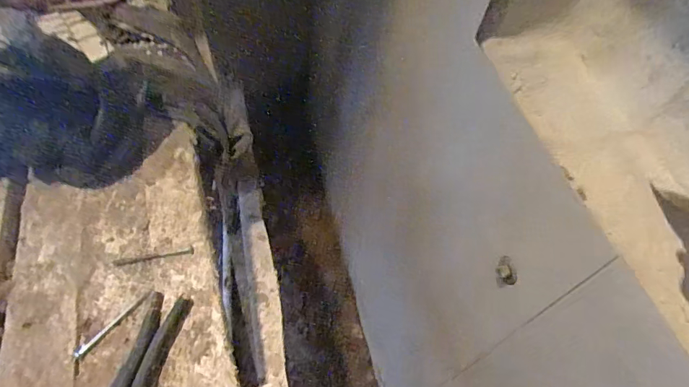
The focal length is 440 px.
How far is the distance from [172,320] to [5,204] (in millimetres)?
228

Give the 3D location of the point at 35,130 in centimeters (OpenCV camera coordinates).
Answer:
(-32.7, -6.7, 46.0)

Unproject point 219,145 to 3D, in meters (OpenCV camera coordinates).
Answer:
(-0.168, -0.064, 0.583)

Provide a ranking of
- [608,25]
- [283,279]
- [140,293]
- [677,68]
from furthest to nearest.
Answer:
1. [283,279]
2. [608,25]
3. [677,68]
4. [140,293]

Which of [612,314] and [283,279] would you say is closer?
[612,314]

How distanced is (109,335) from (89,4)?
0.488 meters

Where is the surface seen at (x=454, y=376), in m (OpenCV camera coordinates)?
(0.209, 0.347, 0.824)

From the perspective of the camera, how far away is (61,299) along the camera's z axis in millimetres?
395

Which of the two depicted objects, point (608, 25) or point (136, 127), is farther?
point (608, 25)

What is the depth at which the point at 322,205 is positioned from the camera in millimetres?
1479

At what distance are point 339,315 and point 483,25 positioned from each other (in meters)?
1.049

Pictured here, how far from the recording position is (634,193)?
0.458 m

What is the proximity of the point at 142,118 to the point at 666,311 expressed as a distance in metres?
0.559

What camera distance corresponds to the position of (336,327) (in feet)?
4.518

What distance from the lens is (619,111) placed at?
0.516m

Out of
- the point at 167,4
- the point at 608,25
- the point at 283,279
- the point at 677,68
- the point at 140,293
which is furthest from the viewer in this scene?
the point at 283,279

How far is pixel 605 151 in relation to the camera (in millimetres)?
491

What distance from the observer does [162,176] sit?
48.5 cm

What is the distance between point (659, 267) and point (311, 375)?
1044 mm

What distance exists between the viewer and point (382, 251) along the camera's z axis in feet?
4.516

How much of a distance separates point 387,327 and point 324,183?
51.0 cm

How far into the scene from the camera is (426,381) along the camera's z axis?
0.981 m

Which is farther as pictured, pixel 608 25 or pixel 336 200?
pixel 336 200
